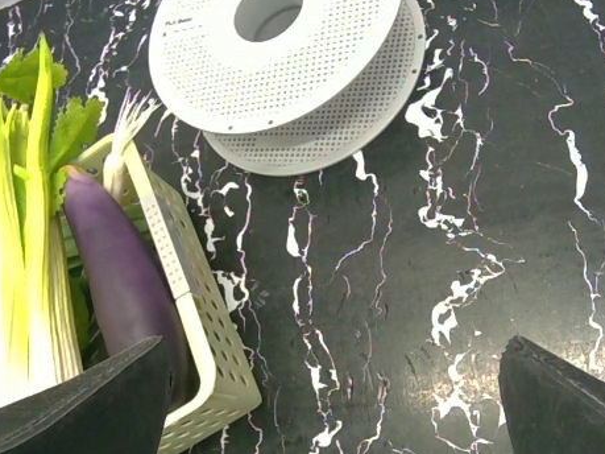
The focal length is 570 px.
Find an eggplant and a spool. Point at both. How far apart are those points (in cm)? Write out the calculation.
Eggplant: pixel (128, 284), depth ≈ 33.2 cm
Spool: pixel (288, 36), depth ≈ 38.8 cm
Difference in the image plane ≈ 18.9 cm
Depth difference = 38.8 − 33.2 = 5.6 cm
Straight-line distance = √(difference in the image plane² + depth difference²) = √(18.9² + 5.6²) = 19.7 cm
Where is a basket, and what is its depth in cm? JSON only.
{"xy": [226, 399], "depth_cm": 33.4}
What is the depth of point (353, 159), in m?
0.419
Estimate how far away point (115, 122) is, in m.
0.520
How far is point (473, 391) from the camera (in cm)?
34.4
